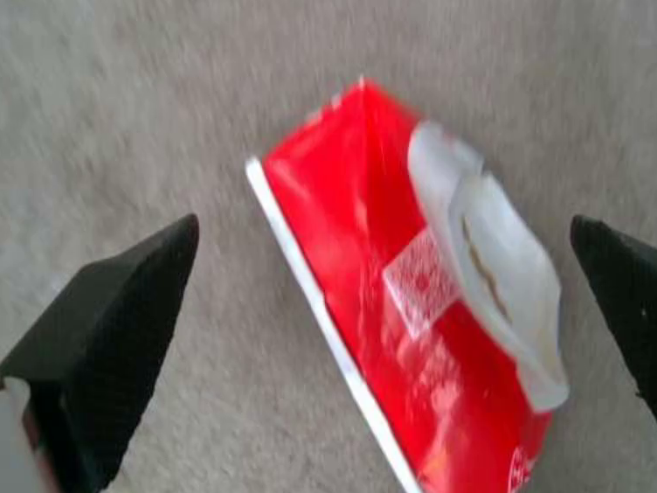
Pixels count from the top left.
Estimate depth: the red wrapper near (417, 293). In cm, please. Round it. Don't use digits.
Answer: twenty centimetres
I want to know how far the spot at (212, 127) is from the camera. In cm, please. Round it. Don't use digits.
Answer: twenty centimetres
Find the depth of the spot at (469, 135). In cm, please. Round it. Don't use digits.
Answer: twenty-two centimetres
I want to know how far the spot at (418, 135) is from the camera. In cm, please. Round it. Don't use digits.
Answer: twenty centimetres
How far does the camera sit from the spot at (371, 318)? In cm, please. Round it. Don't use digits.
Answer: twenty centimetres
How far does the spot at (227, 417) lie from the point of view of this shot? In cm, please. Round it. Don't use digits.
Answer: twenty centimetres
